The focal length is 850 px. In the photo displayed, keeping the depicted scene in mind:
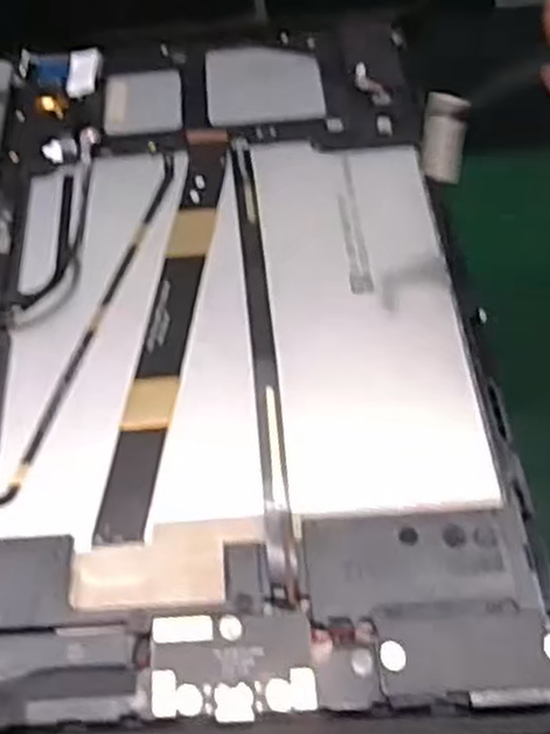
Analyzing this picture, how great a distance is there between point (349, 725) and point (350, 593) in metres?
0.03

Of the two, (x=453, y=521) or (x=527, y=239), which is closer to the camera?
(x=453, y=521)

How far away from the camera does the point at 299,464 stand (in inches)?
8.95

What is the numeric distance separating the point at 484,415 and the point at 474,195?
290mm

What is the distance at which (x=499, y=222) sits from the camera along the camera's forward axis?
1.619 ft

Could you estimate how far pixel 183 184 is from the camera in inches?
10.97

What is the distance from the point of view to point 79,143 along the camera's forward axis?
283mm

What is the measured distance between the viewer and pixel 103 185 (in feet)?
0.92

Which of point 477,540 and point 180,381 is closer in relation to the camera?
point 477,540

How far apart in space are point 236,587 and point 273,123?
6.45 inches

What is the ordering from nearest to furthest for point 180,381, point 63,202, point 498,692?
point 498,692 → point 180,381 → point 63,202

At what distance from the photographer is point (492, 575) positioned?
0.20 m

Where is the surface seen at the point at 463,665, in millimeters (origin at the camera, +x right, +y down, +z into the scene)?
(40, 64, 193)

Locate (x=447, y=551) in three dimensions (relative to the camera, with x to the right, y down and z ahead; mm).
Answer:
(40, 43, 207)

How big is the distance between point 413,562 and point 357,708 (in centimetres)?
3.5

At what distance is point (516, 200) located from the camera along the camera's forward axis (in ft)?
1.60

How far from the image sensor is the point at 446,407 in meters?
0.24

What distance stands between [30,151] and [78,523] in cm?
14.0

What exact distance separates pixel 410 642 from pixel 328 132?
0.17m

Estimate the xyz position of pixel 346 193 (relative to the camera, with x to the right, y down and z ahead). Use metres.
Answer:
(0.023, -0.057, 0.276)

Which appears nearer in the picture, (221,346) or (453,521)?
(453,521)

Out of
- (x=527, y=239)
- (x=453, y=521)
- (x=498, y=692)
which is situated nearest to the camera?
(x=498, y=692)

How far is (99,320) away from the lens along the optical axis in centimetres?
25.0
